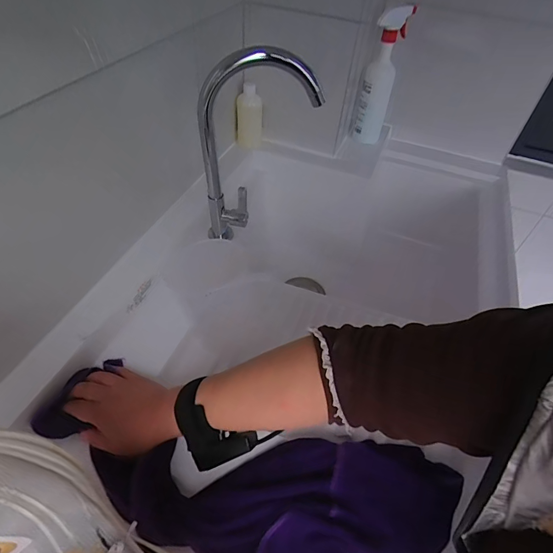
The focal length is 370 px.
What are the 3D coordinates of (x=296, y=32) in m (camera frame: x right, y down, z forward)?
(0.051, -0.622, 0.938)

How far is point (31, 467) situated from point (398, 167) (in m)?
0.980

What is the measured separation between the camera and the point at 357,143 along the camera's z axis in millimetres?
969

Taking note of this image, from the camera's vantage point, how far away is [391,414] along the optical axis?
0.285 m

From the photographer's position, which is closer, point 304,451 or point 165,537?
point 165,537

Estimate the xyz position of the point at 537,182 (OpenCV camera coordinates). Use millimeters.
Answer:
(721, -261, 1015)

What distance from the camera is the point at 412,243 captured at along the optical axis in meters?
1.098

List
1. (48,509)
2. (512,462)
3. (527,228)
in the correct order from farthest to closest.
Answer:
(527,228), (48,509), (512,462)

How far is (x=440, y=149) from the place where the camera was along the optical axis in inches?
41.78

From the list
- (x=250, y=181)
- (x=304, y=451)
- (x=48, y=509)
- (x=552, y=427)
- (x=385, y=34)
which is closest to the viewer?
(x=552, y=427)

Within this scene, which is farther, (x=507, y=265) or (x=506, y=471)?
(x=507, y=265)

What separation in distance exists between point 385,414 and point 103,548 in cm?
21.7

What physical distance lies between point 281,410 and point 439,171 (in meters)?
0.876

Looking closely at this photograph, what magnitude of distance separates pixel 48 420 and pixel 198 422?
197 mm

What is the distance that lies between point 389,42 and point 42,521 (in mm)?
969

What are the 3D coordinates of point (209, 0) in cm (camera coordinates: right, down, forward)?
(-13.0, -53.2, 70.9)

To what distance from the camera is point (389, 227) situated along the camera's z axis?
106.1 centimetres

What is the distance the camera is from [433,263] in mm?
1128

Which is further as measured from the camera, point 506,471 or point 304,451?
point 304,451

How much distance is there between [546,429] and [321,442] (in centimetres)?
28.7

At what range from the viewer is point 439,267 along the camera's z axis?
3.717 feet

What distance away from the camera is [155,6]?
792mm

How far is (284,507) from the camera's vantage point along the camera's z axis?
0.391 metres
